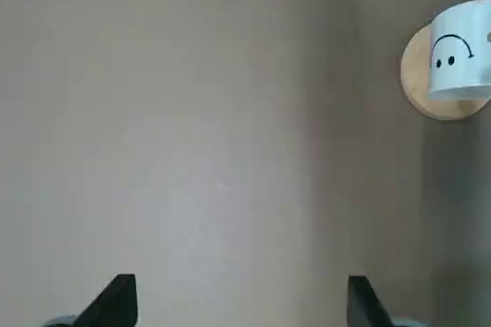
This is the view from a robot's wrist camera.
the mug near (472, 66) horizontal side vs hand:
right
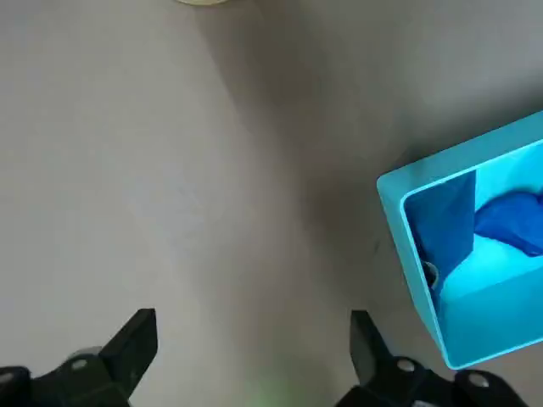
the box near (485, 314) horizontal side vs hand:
right
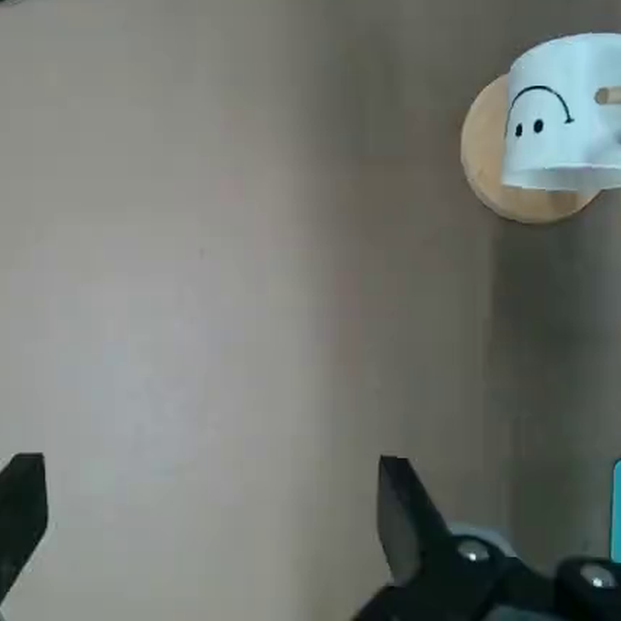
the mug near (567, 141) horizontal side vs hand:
right
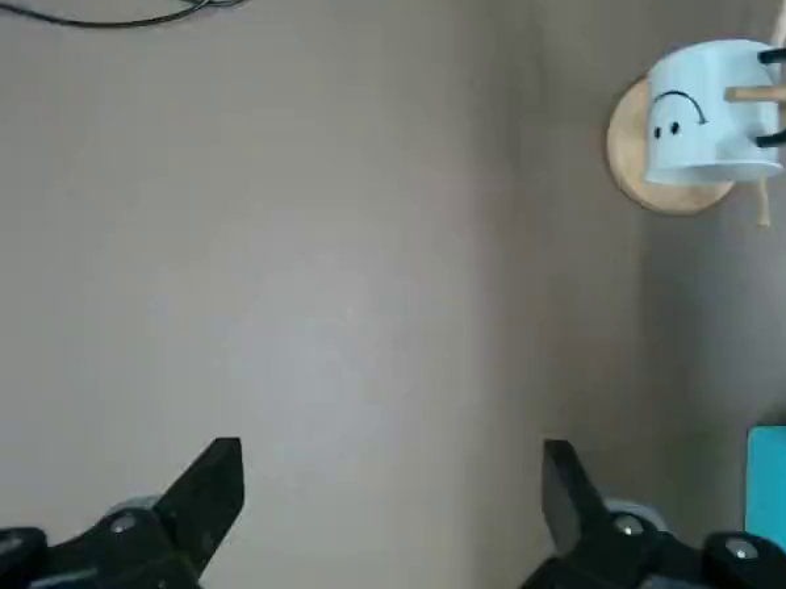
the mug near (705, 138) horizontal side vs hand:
right
